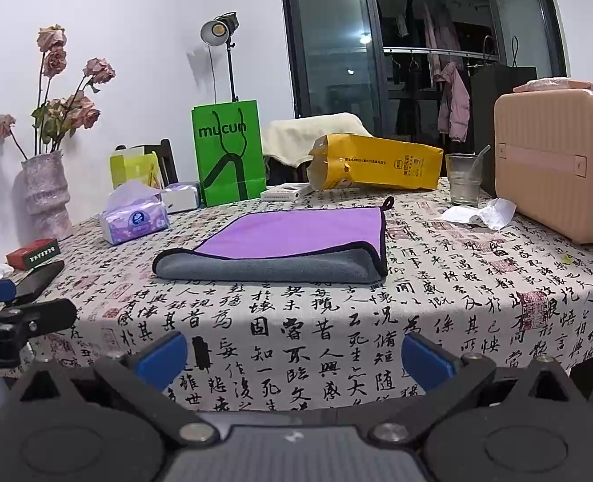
Give me the depth of the surface at x=200, y=7.
a: 1.21 m b: 0.83 m c: 2.57 m d: 1.76 m
d: 1.76 m
The surface at x=161, y=115 is less than 1 m from camera, true?
a: No b: Yes
a: No
Find the distance between the surface at x=470, y=67 and the camera.
a: 2.64 m b: 9.49 m c: 1.39 m d: 5.00 m
a: 2.64 m
Which is further off, the surface at x=192, y=144 or the surface at x=417, y=370?
a: the surface at x=417, y=370 b: the surface at x=192, y=144
b: the surface at x=192, y=144
Straight-line distance, the surface at x=417, y=370 to the surface at x=192, y=144?
a: 1.95 m b: 2.91 m
a: 1.95 m
Range to the surface at x=47, y=215?
a: 0.68 m b: 0.42 m c: 0.26 m
a: 0.68 m
